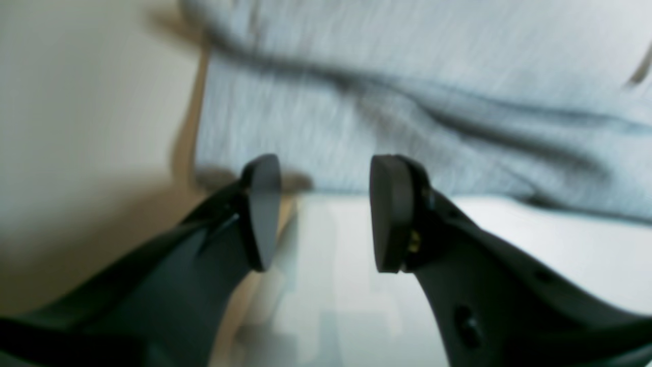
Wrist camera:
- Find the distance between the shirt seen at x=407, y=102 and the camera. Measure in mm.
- 181 millimetres
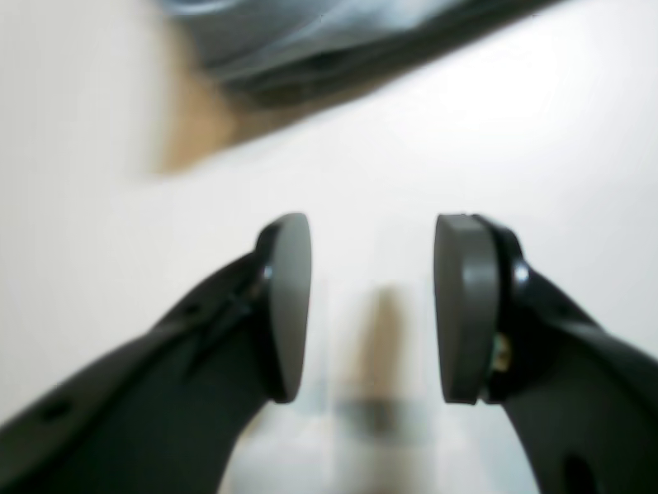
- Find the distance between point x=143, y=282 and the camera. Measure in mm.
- 165 millimetres
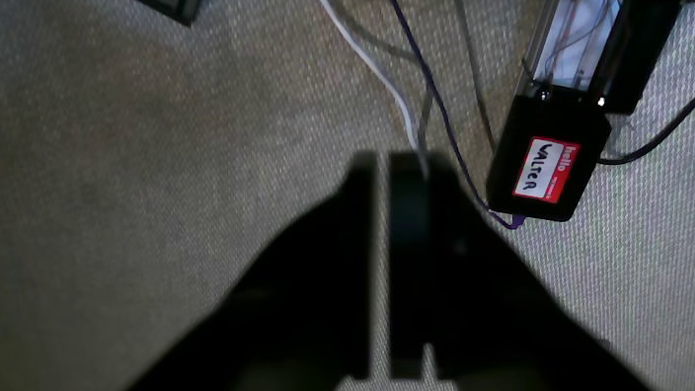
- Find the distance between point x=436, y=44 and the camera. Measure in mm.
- 522 millimetres
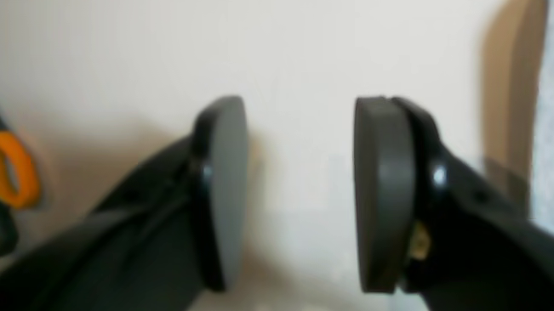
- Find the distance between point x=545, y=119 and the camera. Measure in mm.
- 144 millimetres
